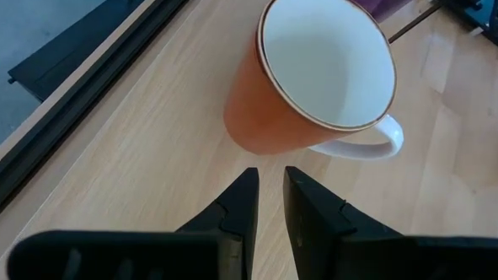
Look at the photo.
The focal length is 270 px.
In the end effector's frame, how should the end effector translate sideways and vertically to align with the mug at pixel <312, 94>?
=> right 2.6 centimeters, then up 2.3 centimeters
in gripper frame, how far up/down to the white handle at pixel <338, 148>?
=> down 3.7 centimeters
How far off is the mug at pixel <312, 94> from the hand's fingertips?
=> 6.3 centimeters
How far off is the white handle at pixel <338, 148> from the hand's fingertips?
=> 13.8 centimeters
